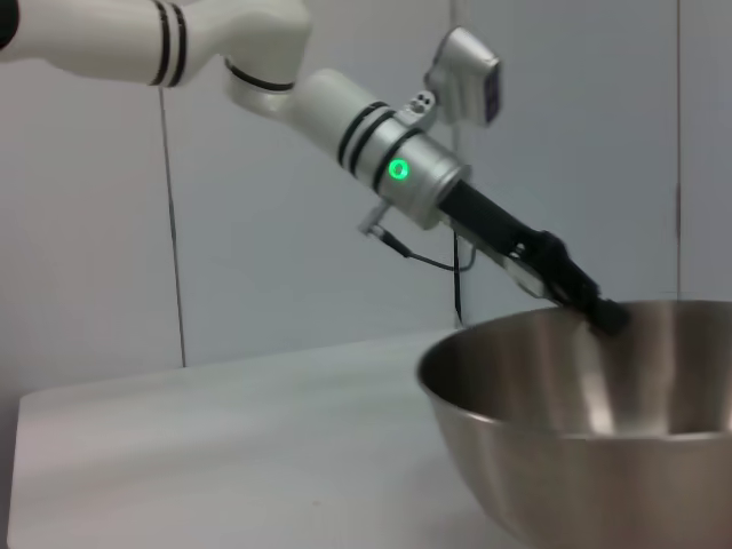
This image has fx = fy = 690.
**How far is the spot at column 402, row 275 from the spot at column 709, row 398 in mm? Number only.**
595

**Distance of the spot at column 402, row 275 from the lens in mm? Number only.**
1002

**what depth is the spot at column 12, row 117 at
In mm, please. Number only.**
767

